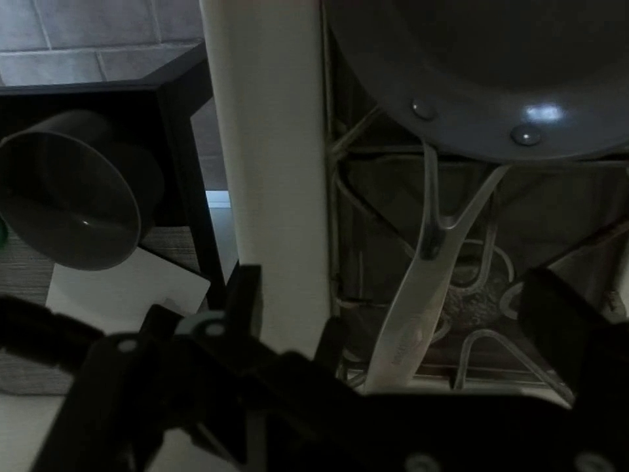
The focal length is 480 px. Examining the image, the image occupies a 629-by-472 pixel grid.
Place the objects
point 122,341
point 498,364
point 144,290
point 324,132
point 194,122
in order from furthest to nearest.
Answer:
point 194,122 → point 144,290 → point 498,364 → point 324,132 → point 122,341

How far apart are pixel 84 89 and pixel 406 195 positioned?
383 millimetres

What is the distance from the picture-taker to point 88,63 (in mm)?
1291

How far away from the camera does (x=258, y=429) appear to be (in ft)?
0.321

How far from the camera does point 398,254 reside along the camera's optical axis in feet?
1.246

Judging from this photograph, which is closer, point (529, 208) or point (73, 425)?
point (73, 425)

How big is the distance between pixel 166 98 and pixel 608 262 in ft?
1.473

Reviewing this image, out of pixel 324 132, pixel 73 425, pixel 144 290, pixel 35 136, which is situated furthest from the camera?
pixel 144 290

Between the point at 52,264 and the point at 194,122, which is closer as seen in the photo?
the point at 52,264

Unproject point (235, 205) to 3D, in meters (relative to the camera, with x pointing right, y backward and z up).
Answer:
(-0.060, -0.363, 0.023)

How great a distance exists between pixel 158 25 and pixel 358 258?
3.571 feet

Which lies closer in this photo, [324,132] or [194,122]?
[324,132]

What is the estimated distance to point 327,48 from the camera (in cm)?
30.0

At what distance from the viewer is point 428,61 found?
0.254m

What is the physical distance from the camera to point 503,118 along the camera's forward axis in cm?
25.7

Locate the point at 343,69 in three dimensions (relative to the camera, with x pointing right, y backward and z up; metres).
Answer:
(0.018, -0.309, 0.107)

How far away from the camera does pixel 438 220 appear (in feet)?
0.836

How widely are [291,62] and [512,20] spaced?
0.425 ft

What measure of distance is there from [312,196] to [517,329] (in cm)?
18.9

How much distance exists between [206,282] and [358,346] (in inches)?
10.20

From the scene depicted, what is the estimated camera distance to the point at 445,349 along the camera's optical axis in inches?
17.24

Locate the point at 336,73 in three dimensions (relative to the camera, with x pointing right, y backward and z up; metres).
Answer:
(0.014, -0.310, 0.105)

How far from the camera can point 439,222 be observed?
25.4 centimetres
